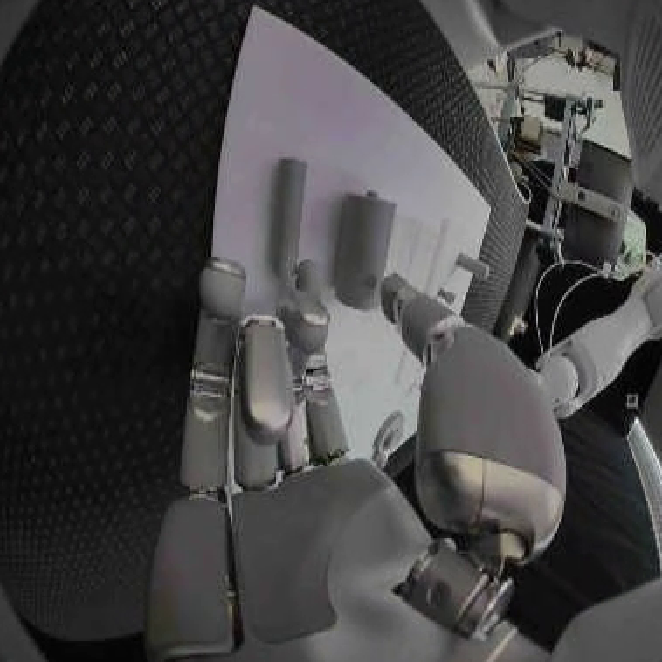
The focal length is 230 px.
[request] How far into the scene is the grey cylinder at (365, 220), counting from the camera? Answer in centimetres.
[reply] 13.7 cm
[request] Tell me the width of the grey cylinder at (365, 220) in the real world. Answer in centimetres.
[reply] 3.2 cm
